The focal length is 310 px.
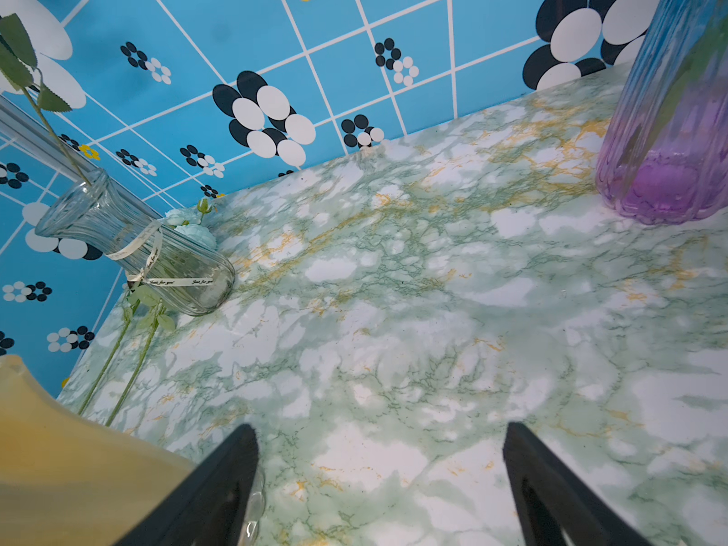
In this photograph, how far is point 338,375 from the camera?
33.8cm

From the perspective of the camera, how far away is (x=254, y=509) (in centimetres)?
30.2

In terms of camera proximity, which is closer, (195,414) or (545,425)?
(545,425)

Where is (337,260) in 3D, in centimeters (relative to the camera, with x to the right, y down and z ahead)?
(-3.5, -1.8, 43.1)

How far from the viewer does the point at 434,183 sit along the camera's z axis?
43.0cm

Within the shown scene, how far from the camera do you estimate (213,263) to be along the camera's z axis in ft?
1.570

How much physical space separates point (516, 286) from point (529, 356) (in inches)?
2.64

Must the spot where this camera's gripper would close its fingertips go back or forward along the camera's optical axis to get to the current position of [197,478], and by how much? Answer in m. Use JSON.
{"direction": "back", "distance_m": 0.027}

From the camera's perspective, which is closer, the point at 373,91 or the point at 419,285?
the point at 419,285

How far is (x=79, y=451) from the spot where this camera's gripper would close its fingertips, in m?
0.205

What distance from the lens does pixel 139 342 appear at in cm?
53.0

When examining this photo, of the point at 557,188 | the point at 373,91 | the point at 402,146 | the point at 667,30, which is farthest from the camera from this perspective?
the point at 402,146

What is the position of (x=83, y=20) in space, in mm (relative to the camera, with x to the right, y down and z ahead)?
(-417, -350, 457)

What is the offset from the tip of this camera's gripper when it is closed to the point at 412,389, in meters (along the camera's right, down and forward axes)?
(0.044, 0.056, 0.200)

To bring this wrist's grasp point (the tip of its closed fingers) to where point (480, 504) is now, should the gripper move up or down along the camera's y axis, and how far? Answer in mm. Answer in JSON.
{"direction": "down", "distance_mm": 114}

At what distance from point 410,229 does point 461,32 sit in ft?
0.846

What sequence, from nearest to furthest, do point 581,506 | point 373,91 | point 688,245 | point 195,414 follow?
1. point 581,506
2. point 688,245
3. point 195,414
4. point 373,91

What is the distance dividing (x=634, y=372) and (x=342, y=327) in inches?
10.63

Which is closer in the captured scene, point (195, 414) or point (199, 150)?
point (195, 414)

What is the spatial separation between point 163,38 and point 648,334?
0.688m

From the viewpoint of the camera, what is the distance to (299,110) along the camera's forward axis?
52.2 cm

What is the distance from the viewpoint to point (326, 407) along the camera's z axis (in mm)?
324

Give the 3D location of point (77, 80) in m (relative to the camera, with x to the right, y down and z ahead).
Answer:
(-0.496, -0.311, 0.535)

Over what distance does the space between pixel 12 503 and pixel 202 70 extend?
0.535 meters

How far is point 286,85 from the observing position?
1.613 feet

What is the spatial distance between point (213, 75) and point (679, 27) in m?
0.565

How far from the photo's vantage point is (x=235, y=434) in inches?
3.33
